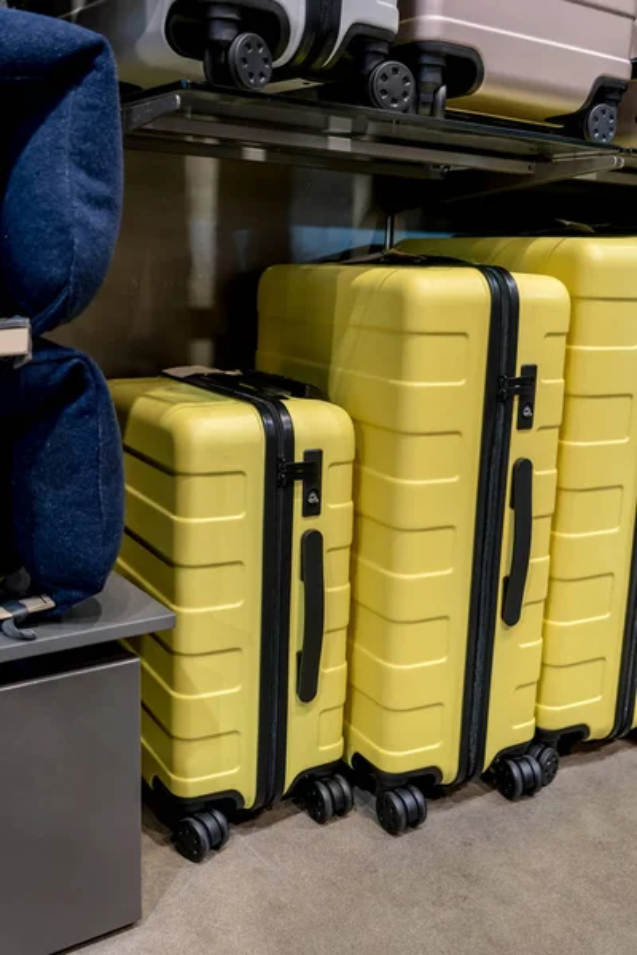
estimated depth of the suitcase on shelf seen at (435, 505): 5.8 feet
longest side of the black zipper trim seen at (489, 521): 2.0 feet
approx. length of the black carry handle seen at (311, 616): 0.7 feet
length estimate for the suitcase on shelf seen at (435, 505): 2.0 feet
the black zipper trim seen at (489, 521) width across: 0.1 feet
the black zipper trim seen at (489, 521) z-depth: 5.9 feet
